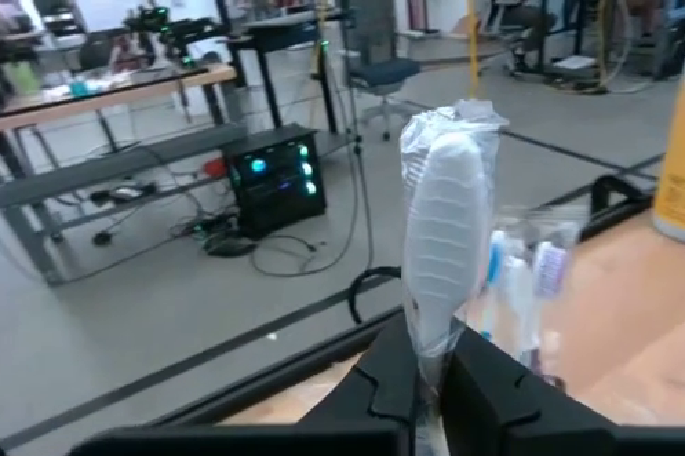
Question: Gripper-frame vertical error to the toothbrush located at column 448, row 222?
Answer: 33 mm up

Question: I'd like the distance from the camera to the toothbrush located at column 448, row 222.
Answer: 80 mm

